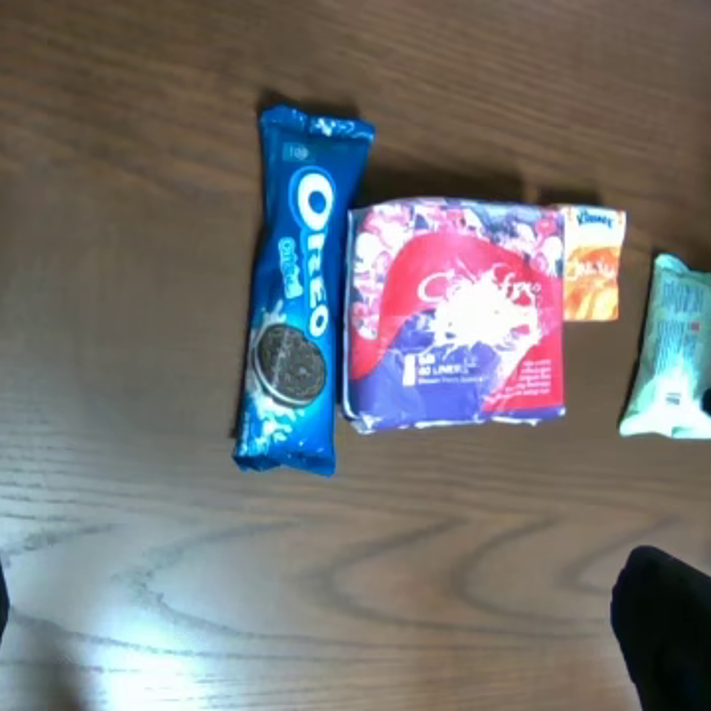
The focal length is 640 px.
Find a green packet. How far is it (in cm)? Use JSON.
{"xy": [698, 309], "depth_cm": 45.5}
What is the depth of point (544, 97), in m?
0.413
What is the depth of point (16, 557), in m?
0.335
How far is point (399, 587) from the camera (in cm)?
41.5
